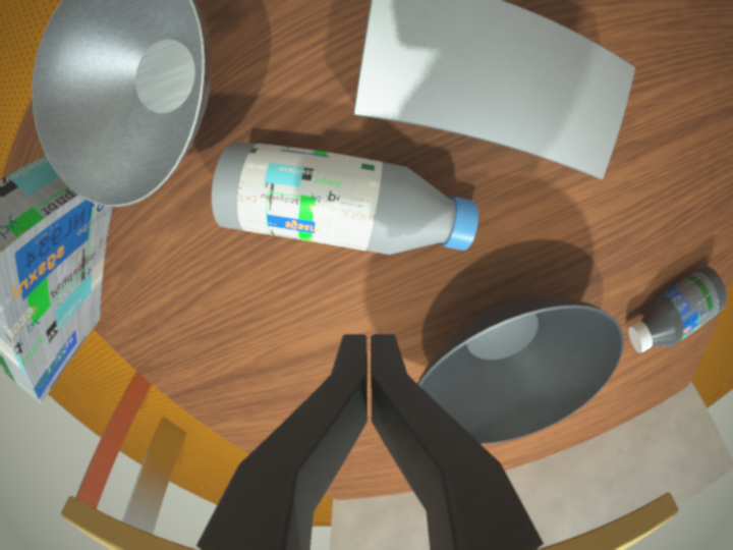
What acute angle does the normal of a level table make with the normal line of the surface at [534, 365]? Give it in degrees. ~44°
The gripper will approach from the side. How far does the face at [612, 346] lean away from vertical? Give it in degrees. ~24°
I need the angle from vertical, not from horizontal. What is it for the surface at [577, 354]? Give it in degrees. ~40°
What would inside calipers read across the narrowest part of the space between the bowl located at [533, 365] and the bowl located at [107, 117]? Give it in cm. ~18 cm
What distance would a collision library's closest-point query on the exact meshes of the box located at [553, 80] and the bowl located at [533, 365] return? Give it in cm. ~8 cm
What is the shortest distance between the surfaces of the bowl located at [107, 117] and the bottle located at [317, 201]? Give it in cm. ~2 cm
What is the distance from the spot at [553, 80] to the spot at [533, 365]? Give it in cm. ~25 cm
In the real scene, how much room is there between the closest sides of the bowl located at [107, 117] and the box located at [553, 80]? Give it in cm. ~7 cm
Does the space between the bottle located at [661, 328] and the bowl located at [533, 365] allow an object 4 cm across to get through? yes
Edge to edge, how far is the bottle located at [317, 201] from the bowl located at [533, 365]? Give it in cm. ~4 cm
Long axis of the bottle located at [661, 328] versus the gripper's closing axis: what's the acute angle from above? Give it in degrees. ~31°
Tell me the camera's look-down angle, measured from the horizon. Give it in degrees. ~55°
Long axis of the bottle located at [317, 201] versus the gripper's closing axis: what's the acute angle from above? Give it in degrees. ~11°
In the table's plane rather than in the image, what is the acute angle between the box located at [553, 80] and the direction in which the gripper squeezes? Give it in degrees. ~9°
